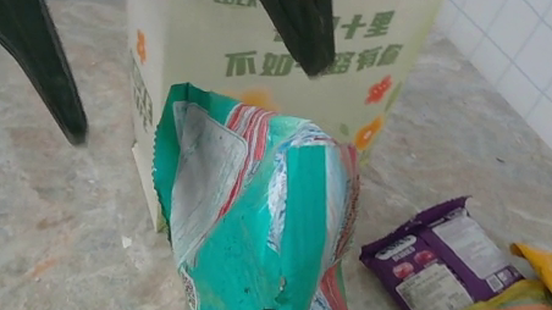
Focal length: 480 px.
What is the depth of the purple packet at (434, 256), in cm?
42.5
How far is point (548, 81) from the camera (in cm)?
64.7
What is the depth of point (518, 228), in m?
0.506
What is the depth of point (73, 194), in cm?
43.7
